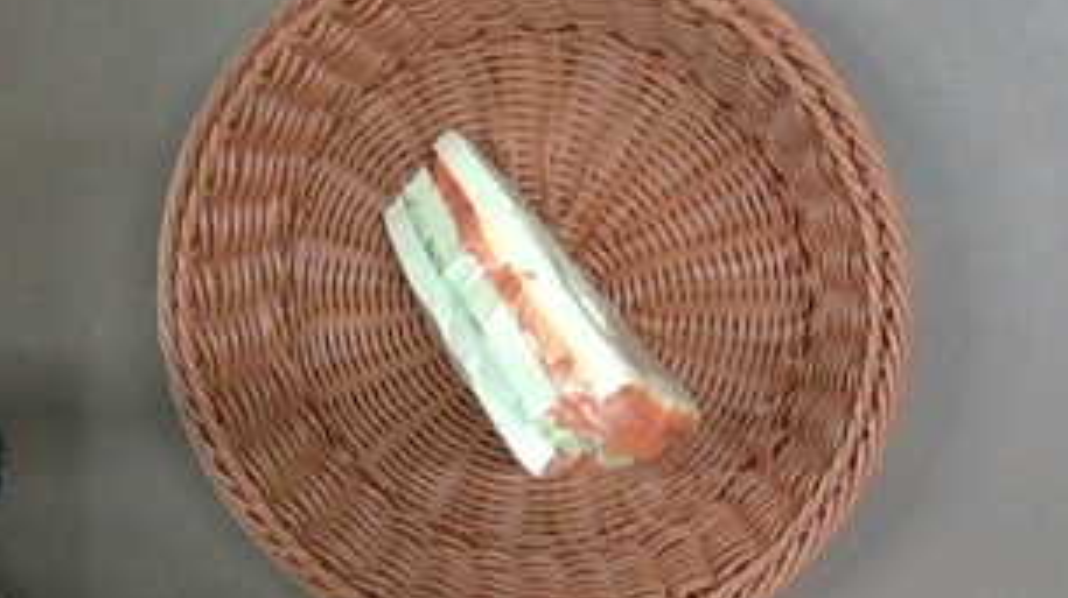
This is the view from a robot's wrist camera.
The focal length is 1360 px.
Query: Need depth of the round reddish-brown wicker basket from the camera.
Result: The estimated depth of the round reddish-brown wicker basket from the camera is 568 mm.
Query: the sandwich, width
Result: A grasp on the sandwich requires a jaw opening of about 57 mm.
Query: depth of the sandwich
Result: Relative to the camera, the sandwich sits at a depth of 471 mm.
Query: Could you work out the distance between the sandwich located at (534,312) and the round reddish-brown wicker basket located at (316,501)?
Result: Going straight from the sandwich to the round reddish-brown wicker basket covers 155 mm.
